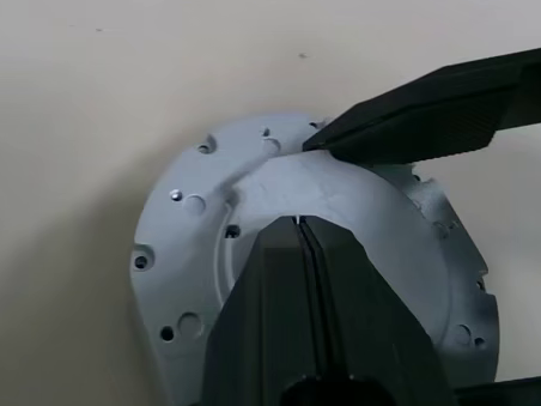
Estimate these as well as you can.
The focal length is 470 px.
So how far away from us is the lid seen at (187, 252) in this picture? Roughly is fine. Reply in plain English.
The distance between the lens and the lid seen at (187, 252) is 0.11 m.
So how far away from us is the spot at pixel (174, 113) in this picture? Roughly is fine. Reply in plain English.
The distance between the lens and the spot at pixel (174, 113) is 0.15 m.
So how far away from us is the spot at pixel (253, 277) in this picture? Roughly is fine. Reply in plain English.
The distance between the lens and the spot at pixel (253, 277) is 0.07 m.
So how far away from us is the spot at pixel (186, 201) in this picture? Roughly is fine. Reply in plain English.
The distance between the lens and the spot at pixel (186, 201) is 0.11 m.
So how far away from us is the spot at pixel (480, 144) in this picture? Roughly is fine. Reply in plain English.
The distance between the lens and the spot at pixel (480, 144) is 0.13 m.
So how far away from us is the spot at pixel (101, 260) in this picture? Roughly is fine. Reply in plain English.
The distance between the lens and the spot at pixel (101, 260) is 0.12 m.
